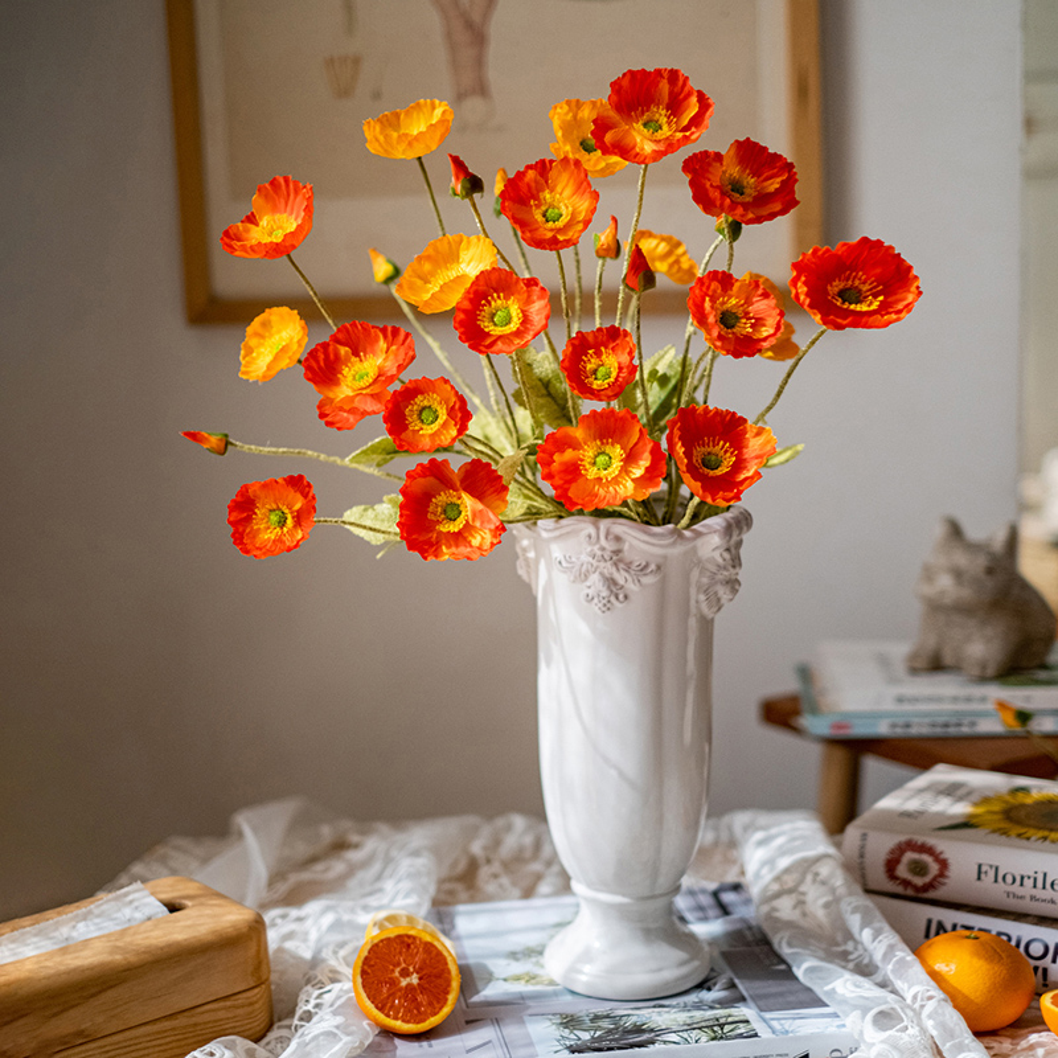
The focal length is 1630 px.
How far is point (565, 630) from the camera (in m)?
0.978
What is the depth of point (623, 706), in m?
0.964
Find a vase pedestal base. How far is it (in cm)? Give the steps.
Pixel: (626, 948)
Opposite edges: (548, 944), (710, 954)
Size in the image = sqrt((710 - 548)**2 + (954 - 944)**2) = 162 px
Actual size ~ 10.0 cm
Distance = focal length * actual size / size in the image = 1630 * 10.0 / 162 = 100.6 cm
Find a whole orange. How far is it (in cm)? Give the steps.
Pixel: (980, 976)
Opposite edges: (929, 939), (1026, 1009)
Size in the image = sqrt((1026 - 929)**2 + (1009 - 939)**2) = 120 px
Actual size ~ 7.1 cm
Distance = focal length * actual size / size in the image = 1630 * 7.1 / 120 = 96.4 cm
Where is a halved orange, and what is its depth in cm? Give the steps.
Pixel: (406, 979)
Opposite edges: (372, 934), (439, 1024)
Size in the image = sqrt((439 - 372)**2 + (1024 - 934)**2) = 112 px
Actual size ~ 6.6 cm
Distance = focal length * actual size / size in the image = 1630 * 6.6 / 112 = 96.1 cm
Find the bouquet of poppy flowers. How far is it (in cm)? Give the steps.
Pixel: (512, 323)
Opposite edges: (210, 450), (882, 244)
Size in the image = sqrt((882 - 210)**2 + (450 - 244)**2) = 703 px
Actual size ~ 38.6 cm
Distance = focal length * actual size / size in the image = 1630 * 38.6 / 703 = 89.5 cm
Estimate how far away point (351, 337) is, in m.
0.901
